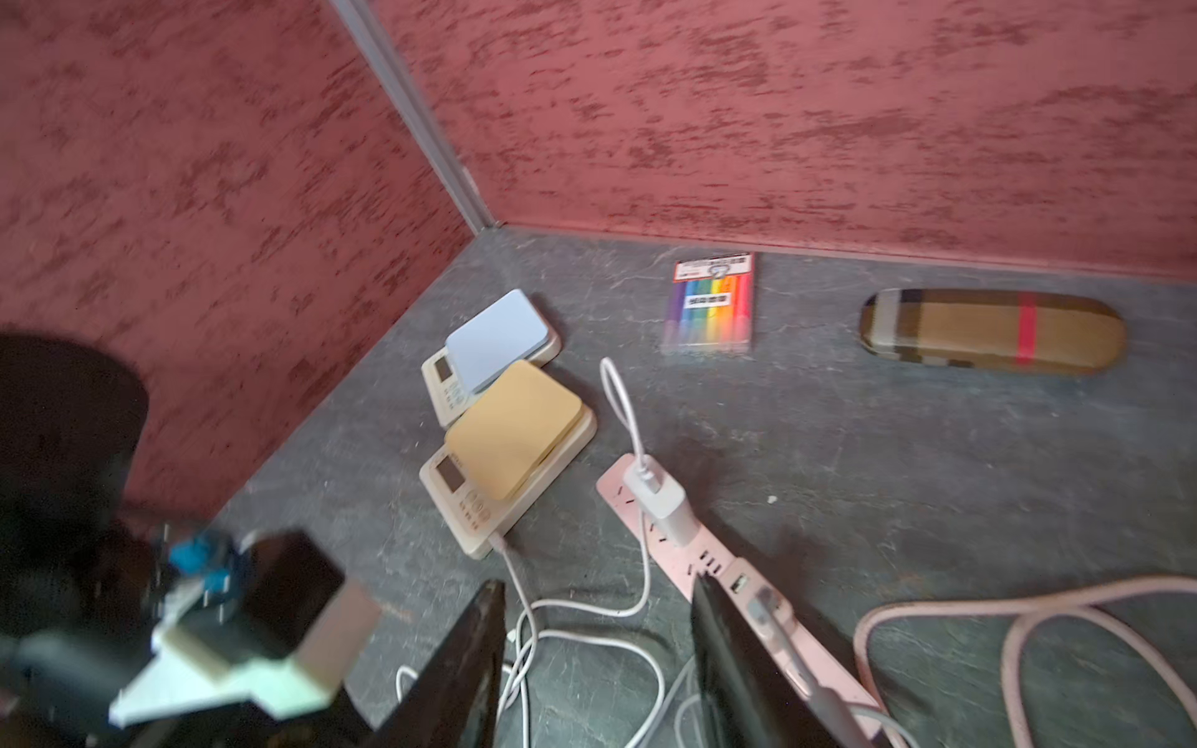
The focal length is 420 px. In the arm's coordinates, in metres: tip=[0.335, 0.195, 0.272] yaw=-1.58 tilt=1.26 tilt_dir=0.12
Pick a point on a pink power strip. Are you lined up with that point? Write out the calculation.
Pink power strip: pixel (683, 562)
Spot straight below the gripper: (734, 736)
Error right in the image ≈ -0.014 m
Error up in the image ≈ 0.092 m
Image right, in the arm's axes = (cos(yaw), sin(yaw)) = (cos(-1.58), sin(-1.58)) = (-0.009, -1.000)
Image up, in the arm's axes = (-sin(yaw), cos(yaw)) = (1.000, -0.009)
Move = error right × image right + error up × image up = -0.014 × (-0.009, -1.000) + 0.092 × (1.000, -0.009) = (0.092, 0.013) m
Target = tip + move = (0.335, 0.195) + (0.092, 0.013) = (0.427, 0.208) m
Length of the move = √(0.092² + 0.013²) = 0.093 m
Lined up (within 0.02 m)? 0.093 ≥ 0.02, so no
